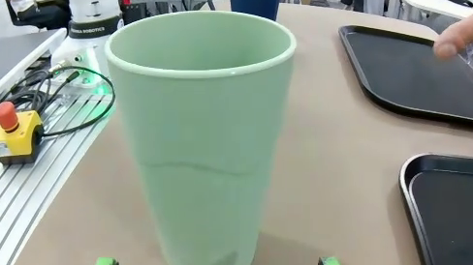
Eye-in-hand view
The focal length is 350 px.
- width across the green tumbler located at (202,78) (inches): 2.8
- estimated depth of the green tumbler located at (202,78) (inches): 4.7
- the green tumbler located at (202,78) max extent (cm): 14.1
